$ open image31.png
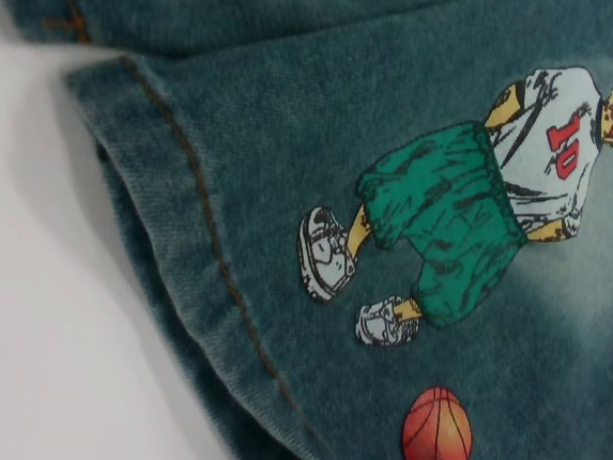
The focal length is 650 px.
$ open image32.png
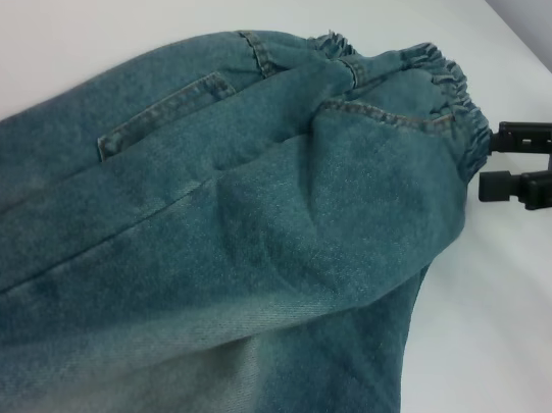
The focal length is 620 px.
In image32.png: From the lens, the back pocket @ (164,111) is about 13.2 in away.
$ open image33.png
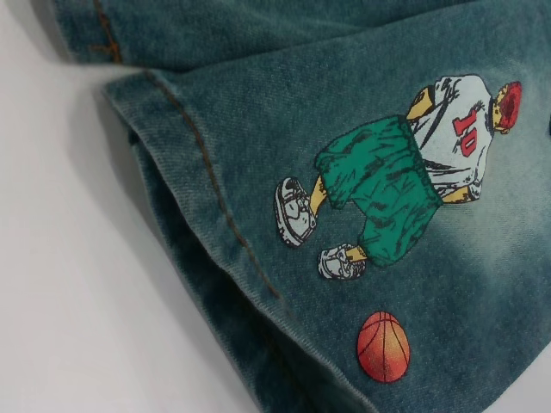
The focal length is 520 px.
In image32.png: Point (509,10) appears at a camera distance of 28.0 in.
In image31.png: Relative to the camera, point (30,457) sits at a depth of 5.4 in.
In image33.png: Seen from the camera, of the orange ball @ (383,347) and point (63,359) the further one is the orange ball @ (383,347).
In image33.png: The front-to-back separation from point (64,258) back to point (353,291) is 2.1 in.
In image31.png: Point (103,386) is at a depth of 5.8 in.
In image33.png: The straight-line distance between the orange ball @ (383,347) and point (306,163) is 3.1 in.
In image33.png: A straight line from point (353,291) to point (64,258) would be 4.3 in long.
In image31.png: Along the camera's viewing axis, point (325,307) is 7.1 in out.
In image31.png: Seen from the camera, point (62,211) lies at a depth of 5.8 in.
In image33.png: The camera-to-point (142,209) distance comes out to 6.6 in.
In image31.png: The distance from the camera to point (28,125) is 5.7 in.
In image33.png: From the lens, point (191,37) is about 7.1 in away.
